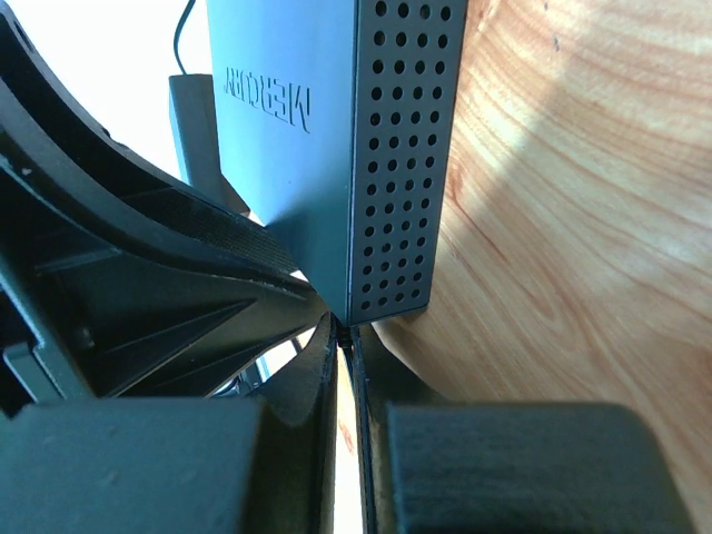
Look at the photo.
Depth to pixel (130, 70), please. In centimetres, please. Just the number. 41.3
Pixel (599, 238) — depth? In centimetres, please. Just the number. 7.0
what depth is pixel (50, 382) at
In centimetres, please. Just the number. 9.1
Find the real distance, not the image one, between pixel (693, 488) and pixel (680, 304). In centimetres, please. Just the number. 2.8
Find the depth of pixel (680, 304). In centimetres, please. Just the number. 6.0
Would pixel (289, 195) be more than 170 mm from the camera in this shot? Nope.
